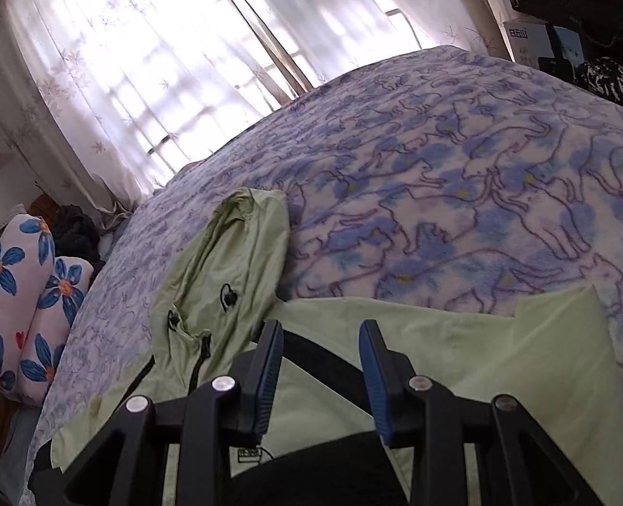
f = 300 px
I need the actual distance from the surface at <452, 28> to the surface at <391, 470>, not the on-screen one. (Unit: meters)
1.147 m

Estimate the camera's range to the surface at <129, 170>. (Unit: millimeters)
1205 mm

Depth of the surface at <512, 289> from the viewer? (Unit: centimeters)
19.3 cm

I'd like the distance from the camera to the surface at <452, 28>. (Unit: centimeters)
69.9 cm

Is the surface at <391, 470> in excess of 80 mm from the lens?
yes

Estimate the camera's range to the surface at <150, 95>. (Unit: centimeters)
101.4 cm

